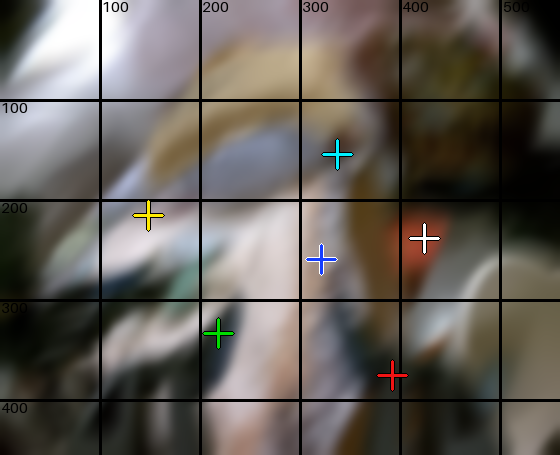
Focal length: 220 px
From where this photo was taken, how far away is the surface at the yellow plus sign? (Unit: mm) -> 757 mm
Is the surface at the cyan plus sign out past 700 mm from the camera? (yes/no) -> No
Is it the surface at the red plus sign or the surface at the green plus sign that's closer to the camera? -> The surface at the red plus sign
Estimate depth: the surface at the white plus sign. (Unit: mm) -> 648 mm
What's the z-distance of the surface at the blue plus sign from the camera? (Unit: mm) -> 264 mm
